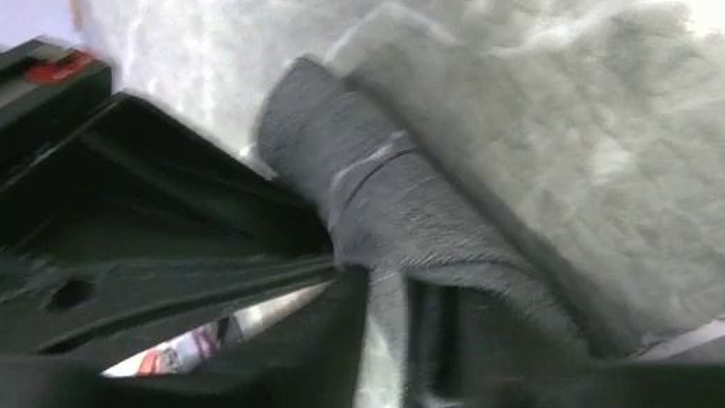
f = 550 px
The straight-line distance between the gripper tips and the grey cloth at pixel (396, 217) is 0.7 inches.
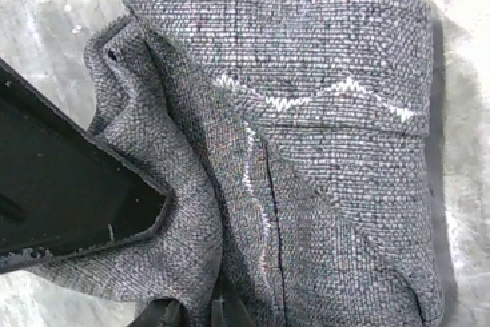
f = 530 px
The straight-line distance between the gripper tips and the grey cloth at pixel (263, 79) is 2.5 inches.
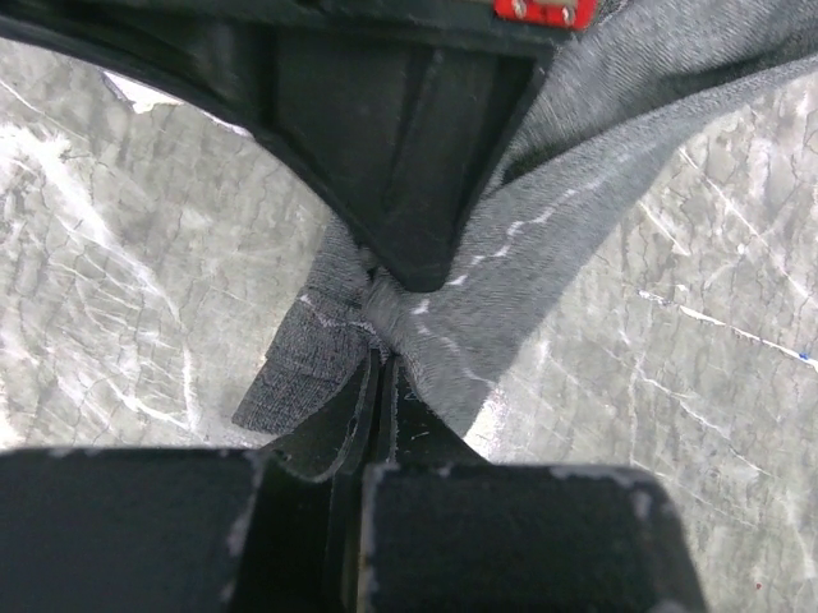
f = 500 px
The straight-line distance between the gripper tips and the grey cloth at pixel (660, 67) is 6.0 inches.
